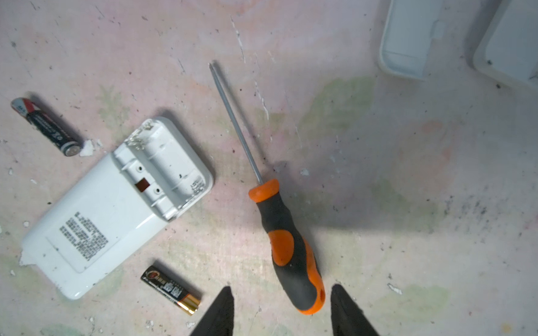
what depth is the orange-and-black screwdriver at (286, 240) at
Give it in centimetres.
11.7 centimetres

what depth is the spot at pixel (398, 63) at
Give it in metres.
0.122 metres

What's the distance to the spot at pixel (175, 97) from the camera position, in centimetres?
13.7 centimetres

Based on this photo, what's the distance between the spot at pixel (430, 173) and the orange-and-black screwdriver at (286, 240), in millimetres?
100 millimetres

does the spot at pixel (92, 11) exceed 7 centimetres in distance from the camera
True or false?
true

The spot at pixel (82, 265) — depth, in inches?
5.4 inches

